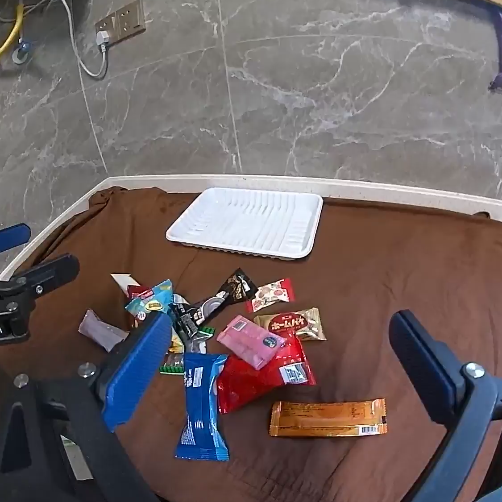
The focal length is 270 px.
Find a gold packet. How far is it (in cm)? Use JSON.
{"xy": [351, 418], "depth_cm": 22.6}
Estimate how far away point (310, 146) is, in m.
0.52
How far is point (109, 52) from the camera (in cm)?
48.5
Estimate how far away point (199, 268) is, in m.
0.45
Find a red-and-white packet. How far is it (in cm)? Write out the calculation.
Location: (279, 291)
Edge pixels: (245, 302), (292, 288)
Span in the image = sqrt((292 - 245)**2 + (302 - 288)**2) = 49 px
Real span ~ 7.2 cm
Depth = focal length * real span / span in the image = 270 * 7.2 / 49 = 39.7 cm
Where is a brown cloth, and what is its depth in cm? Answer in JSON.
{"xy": [376, 261], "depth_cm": 42.8}
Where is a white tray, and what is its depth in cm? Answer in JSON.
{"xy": [277, 225], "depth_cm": 52.4}
